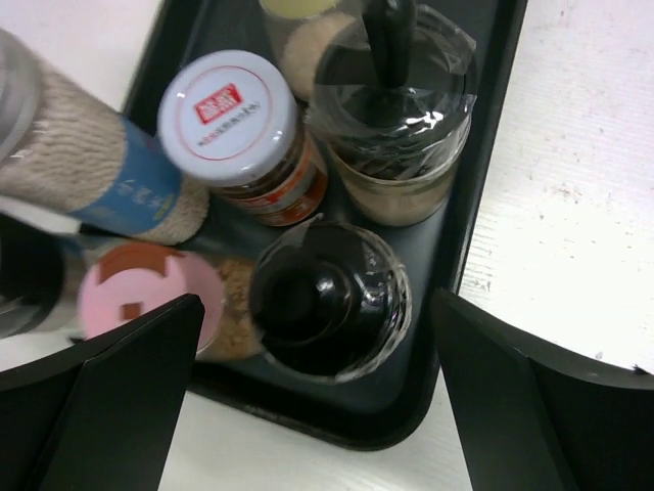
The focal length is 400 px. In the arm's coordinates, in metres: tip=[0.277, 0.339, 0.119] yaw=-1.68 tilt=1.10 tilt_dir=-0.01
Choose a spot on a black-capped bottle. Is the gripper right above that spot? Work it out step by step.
Black-capped bottle: at (332, 308)
Spot straight below the gripper: (315, 301)
Error right in the picture ≈ 0.011 m
Error up in the picture ≈ -0.005 m
Picture right, in the arm's axes = (cos(yaw), sin(yaw)) = (cos(-1.68), sin(-1.68)) = (-0.109, -0.994)
Picture up, in the arm's axes = (-sin(yaw), cos(yaw)) = (0.994, -0.109)
Move = error right × picture right + error up × picture up = 0.011 × (-0.109, -0.994) + (-0.005) × (0.994, -0.109) = (-0.006, -0.010) m
Goal = tip + move = (0.277, 0.339) + (-0.006, -0.010) = (0.271, 0.329) m
Length of the move = √((-0.006)² + (-0.010)²) = 0.012 m
Lined up (within 0.02 m)? 0.012 < 0.02, so yes
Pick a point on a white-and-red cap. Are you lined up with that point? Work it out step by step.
White-and-red cap: at (233, 115)
Spot straight below the gripper: (315, 301)
Error right in the picture ≈ -0.036 m
Error up in the picture ≈ 0.082 m
Picture right, in the arm's axes = (cos(yaw), sin(yaw)) = (cos(-1.68), sin(-1.68)) = (-0.109, -0.994)
Picture up, in the arm's axes = (-sin(yaw), cos(yaw)) = (0.994, -0.109)
Move = error right × picture right + error up × picture up = -0.036 × (-0.109, -0.994) + 0.082 × (0.994, -0.109) = (0.085, 0.027) m
Goal = tip + move = (0.277, 0.339) + (0.085, 0.027) = (0.362, 0.366) m
Length of the move = √(0.085² + 0.027²) = 0.089 m
Lined up (within 0.02 m)? 0.089 ≥ 0.02, so no
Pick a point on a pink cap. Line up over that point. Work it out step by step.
Pink cap: at (148, 297)
Spot straight below the gripper: (315, 301)
Error right in the picture ≈ -0.064 m
Error up in the picture ≈ 0.002 m
Picture right, in the arm's axes = (cos(yaw), sin(yaw)) = (cos(-1.68), sin(-1.68)) = (-0.109, -0.994)
Picture up, in the arm's axes = (-sin(yaw), cos(yaw)) = (0.994, -0.109)
Move = error right × picture right + error up × picture up = -0.064 × (-0.109, -0.994) + 0.002 × (0.994, -0.109) = (0.009, 0.063) m
Goal = tip + move = (0.277, 0.339) + (0.009, 0.063) = (0.286, 0.402) m
Length of the move = √(0.009² + 0.063²) = 0.064 m
Lined up before moving (within 0.02 m)? 0.064 ≥ 0.02, so no
